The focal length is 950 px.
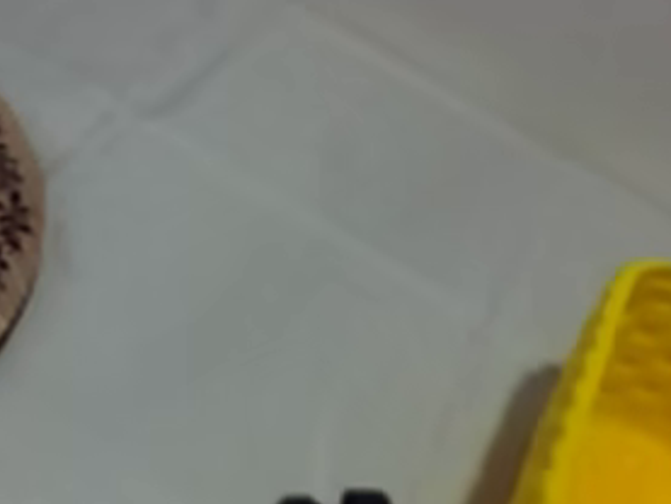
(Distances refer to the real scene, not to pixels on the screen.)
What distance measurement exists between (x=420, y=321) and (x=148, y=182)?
0.163 m

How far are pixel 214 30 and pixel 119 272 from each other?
22.8 centimetres

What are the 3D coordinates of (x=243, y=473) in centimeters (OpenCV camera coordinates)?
(-4.0, 9.6, 40.0)

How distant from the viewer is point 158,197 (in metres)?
0.496

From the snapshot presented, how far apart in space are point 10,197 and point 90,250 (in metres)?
0.049

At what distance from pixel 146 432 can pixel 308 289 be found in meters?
0.125

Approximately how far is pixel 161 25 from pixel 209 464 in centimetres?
32.2

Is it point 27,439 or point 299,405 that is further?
point 299,405

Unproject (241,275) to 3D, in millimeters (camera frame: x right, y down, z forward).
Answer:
(-48, 12, 477)

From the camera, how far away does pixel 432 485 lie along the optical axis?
16.82 inches

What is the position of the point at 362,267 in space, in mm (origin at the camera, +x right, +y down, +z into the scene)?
(14, 9, 510)

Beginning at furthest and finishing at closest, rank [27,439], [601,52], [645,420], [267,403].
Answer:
[601,52] > [645,420] > [267,403] > [27,439]

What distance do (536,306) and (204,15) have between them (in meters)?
0.295

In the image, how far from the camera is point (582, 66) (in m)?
0.616

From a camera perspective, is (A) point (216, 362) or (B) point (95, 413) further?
(A) point (216, 362)

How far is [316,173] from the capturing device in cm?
54.8

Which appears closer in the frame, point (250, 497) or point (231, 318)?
point (250, 497)

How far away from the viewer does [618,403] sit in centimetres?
47.7

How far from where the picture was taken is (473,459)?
0.446m

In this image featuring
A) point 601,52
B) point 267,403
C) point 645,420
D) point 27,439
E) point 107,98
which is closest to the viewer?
point 27,439

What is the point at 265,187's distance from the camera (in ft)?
1.728

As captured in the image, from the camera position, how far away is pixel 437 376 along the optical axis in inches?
18.65

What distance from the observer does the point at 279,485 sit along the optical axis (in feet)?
1.315
